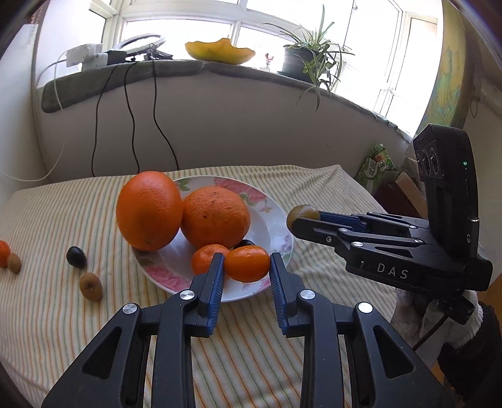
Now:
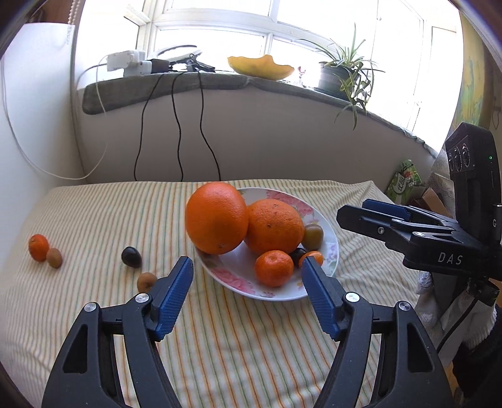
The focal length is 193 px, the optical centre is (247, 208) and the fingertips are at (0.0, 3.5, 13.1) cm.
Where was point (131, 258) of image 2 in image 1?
[76, 258]
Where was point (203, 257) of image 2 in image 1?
[137, 254]
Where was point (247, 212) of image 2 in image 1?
[182, 202]
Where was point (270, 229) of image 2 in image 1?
[206, 220]
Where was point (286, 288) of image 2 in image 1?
[228, 287]
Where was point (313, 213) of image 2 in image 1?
[266, 200]
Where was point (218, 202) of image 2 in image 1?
[143, 193]
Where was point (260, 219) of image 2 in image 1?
[196, 209]
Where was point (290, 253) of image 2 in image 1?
[232, 246]
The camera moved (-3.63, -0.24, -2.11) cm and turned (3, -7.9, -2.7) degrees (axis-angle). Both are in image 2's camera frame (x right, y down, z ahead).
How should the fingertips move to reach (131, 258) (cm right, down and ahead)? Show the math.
In image 1: (76, 258)
Lens distortion: too large to triangulate
Depth by eye ≈ 18.0 cm
Right of the camera ≈ -12.7 cm
Down from the camera ≈ 5.4 cm
Offset = (right, down, depth) - fingertips = (-12.7, 5.4, 18.0) - (0.0, 3.5, 13.1) = (-12.7, 1.9, 4.9) cm
Between the fingers? no
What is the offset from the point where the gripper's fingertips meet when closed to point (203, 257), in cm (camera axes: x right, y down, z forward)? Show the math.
In image 1: (137, 254)
Lens distortion: too large to triangulate
Depth by eye ≈ 18.6 cm
Right of the camera ≈ -4.4 cm
Down from the camera ≈ 4.9 cm
Offset = (right, down, depth) - fingertips = (-4.4, 4.9, 18.6) - (0.0, 3.5, 13.1) = (-4.4, 1.4, 5.5) cm
Between the fingers? no
